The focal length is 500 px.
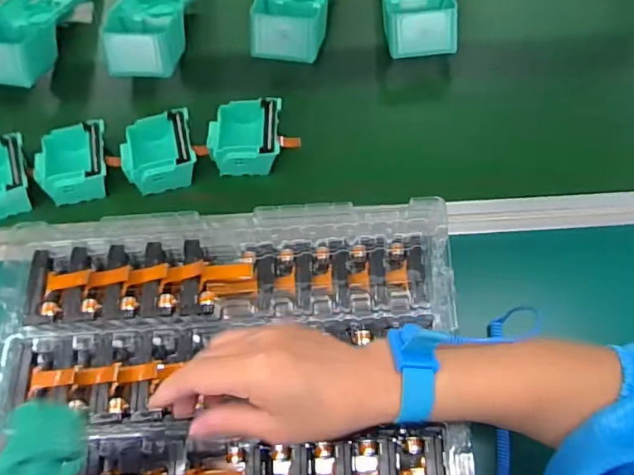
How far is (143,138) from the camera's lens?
1.924 feet

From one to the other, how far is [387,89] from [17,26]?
473 mm

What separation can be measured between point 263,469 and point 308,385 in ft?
0.422

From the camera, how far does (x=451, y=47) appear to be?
60.7 cm

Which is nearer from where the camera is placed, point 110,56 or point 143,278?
point 143,278

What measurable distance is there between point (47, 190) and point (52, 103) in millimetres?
146

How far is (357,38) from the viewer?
657 millimetres

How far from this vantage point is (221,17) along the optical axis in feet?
2.261

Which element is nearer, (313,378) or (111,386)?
(313,378)

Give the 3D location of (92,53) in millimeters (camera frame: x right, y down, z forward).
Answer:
(-283, -232, 694)

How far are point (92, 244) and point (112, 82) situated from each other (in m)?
0.290

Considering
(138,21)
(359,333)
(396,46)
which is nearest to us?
(359,333)

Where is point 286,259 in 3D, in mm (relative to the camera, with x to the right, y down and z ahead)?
(-26, 21, 458)

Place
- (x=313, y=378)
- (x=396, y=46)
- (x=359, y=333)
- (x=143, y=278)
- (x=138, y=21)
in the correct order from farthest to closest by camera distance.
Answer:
(x=138, y=21) → (x=396, y=46) → (x=143, y=278) → (x=359, y=333) → (x=313, y=378)

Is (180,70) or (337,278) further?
(180,70)

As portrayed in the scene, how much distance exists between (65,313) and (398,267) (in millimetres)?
287

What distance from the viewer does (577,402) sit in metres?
0.297

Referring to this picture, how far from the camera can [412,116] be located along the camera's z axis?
639mm

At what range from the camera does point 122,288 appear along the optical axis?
0.442 m

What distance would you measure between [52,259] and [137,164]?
5.82 inches

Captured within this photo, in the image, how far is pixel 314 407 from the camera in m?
0.284

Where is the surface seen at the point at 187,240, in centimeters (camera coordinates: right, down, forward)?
(-11.1, 0.4, 45.2)

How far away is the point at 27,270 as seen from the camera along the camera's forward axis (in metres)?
0.461
